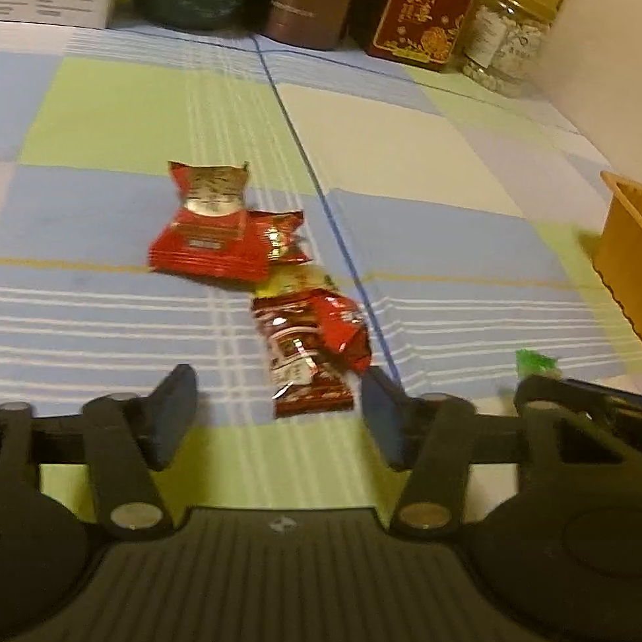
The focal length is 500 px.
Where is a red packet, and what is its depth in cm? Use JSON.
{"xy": [212, 238], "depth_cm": 20.9}
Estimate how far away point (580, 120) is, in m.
0.584
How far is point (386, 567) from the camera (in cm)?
5.1
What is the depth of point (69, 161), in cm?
24.7
